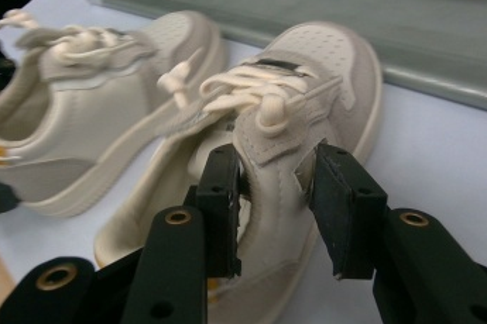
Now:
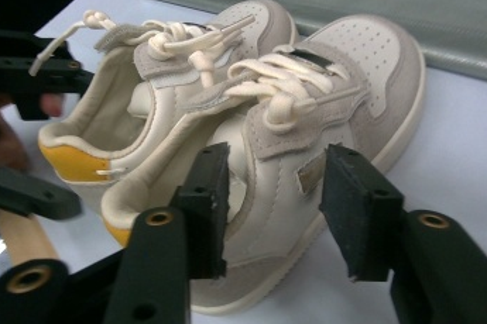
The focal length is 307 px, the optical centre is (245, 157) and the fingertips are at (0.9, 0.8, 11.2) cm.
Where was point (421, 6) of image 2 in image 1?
[345, 17]
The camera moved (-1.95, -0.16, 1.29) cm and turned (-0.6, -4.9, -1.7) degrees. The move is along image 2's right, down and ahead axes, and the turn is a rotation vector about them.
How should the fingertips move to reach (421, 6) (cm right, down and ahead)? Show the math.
Same point in image 1: (345, 17)
Lens distortion: small
With the camera's turn undone = (345, 17) rotated by (0.6, 4.9, 1.7) degrees = (380, 12)
Disparity in x = 380 - 421 = -41 px
Pixels from centre = 380 - 245 = 135 px
Depth = (focal length · move right - pixels from centre · move ahead) / disparity = (307 · (-1.95) - 135 · 1.29) / (-41) = (-598.65 - 174.15) / (-41) = -772.8 / (-41) = 18.8 cm
Right of the camera = (x - centre x) · depth / focal length = (421 - 245) · 18.8 / 307 = 10.8 cm
Down from the camera = (y - centre y) · depth / focal length = (6 - 157) · 18.8 / 307 = -9.2 cm
From the fingertips = (right, down, depth) - fingertips = (10.8, -9.2, 18.8) - (0.9, 0.8, 11.2) = (9.9, -10.0, 7.6) cm
Between the fingers? no
